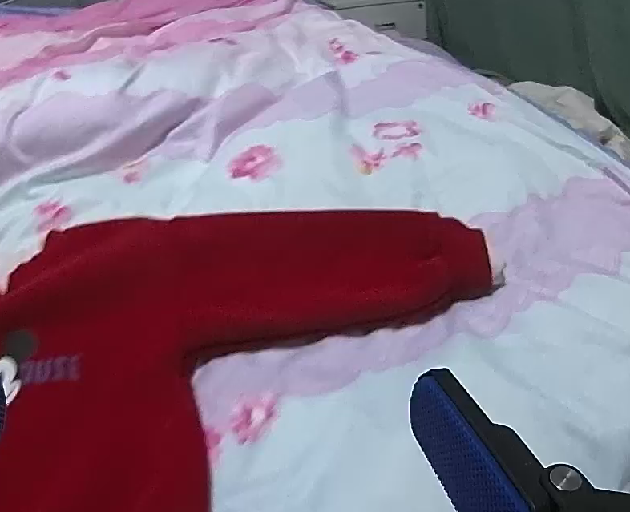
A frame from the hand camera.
Is the nightstand more than 400 centimetres from where the picture was taken? Write "can't see it" for anything that's not in the picture.
Answer:
no
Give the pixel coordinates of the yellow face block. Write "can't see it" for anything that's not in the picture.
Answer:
can't see it
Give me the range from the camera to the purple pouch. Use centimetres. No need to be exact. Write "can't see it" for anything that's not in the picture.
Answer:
can't see it
the depth at pixel (x=559, y=126) in centimetres? No need to be exact.
Answer:
It's about 60 centimetres away.
